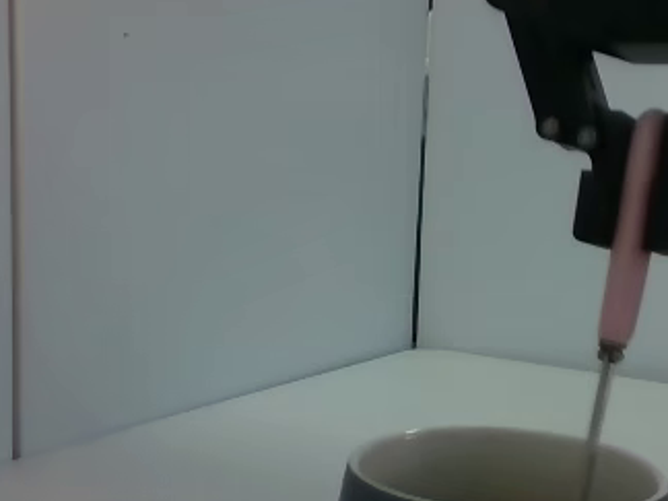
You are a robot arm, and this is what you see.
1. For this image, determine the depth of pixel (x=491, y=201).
94 cm.
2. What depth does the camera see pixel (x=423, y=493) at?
33 cm.
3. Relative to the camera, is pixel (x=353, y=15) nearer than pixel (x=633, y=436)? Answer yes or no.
No.
